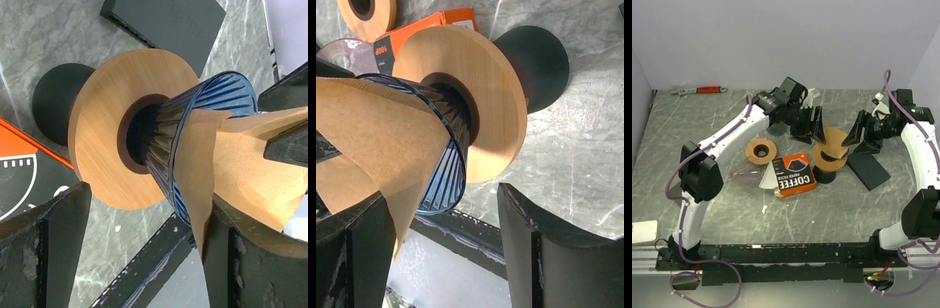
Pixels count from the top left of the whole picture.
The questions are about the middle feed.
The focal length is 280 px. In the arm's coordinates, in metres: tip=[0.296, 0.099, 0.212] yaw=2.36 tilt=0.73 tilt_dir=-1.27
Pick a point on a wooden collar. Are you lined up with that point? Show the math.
Wooden collar: pixel (491, 89)
Spot straight below the gripper: (462, 178)
Offset right in the picture ≈ -0.013 m (measured in the arm's xy plane; from this camera angle, the point appears right of the landing spot)
Offset up in the picture ≈ 0.035 m
Picture right, in the arm's axes = (cos(yaw), sin(yaw)) = (cos(2.36), sin(2.36)) = (-0.710, 0.704)
Picture up, in the arm's axes = (-sin(yaw), cos(yaw)) = (-0.704, -0.710)
Move = offset right × picture right + offset up × picture up = -0.013 × (-0.710, 0.704) + 0.035 × (-0.704, -0.710) = (-0.015, -0.034) m
New position = tip + move = (0.296, 0.099) + (-0.015, -0.034) = (0.281, 0.065) m
Distance to move = √((-0.015)² + (-0.034)²) = 0.037 m
Lined up (within 0.02 m)? 0.037 ≥ 0.02, so no
